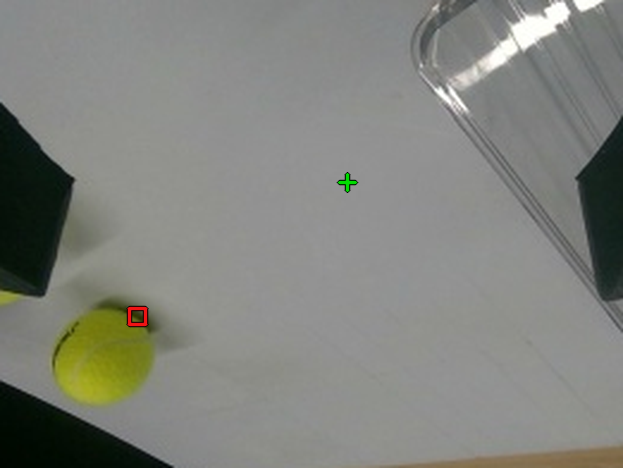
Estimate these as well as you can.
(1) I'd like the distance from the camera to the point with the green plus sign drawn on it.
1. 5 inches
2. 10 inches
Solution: 2. 10 inches
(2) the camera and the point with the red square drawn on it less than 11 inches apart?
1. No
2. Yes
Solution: 1. No
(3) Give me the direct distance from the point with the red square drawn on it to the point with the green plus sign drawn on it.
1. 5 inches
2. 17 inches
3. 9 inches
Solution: 3. 9 inches
